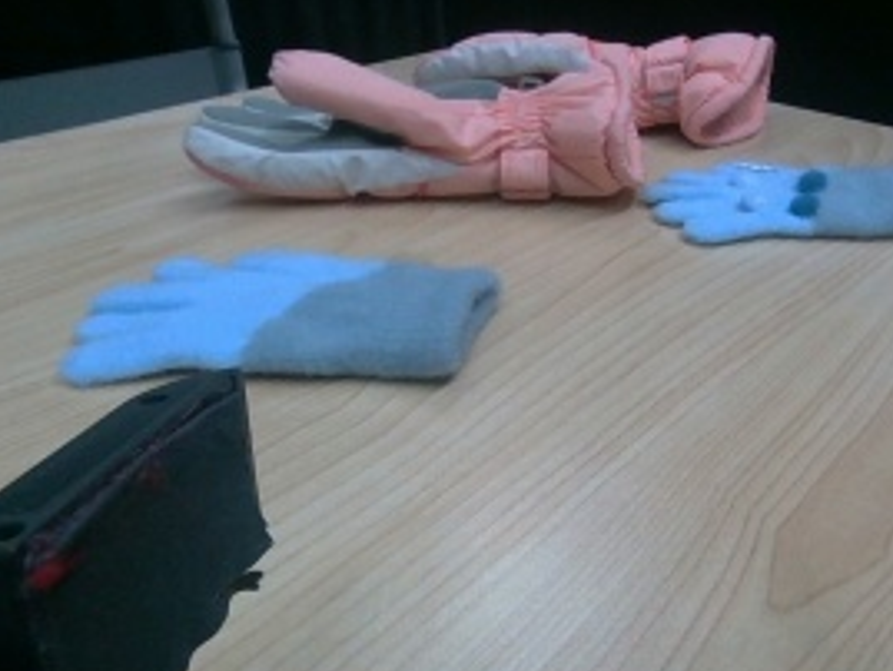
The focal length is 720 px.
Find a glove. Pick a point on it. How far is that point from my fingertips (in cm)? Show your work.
Where the fingertips would meet: at (599, 424), depth ≈ 11.4 cm
Glove: at (287, 313), depth ≈ 23.1 cm
Ahead = object depth − fingertip depth = 23.1 − 11.4 = 11.7 cm
Right of the fingertips ≈ -9.0 cm
Down from the fingertips ≈ -2.7 cm
Distance = √(ahead² + right² + down²) = √(11.7² + (-9.0)² + (-2.7)²) = 15.0 cm
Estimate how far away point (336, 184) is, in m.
0.322
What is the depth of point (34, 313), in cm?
25.2
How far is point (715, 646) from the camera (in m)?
0.148
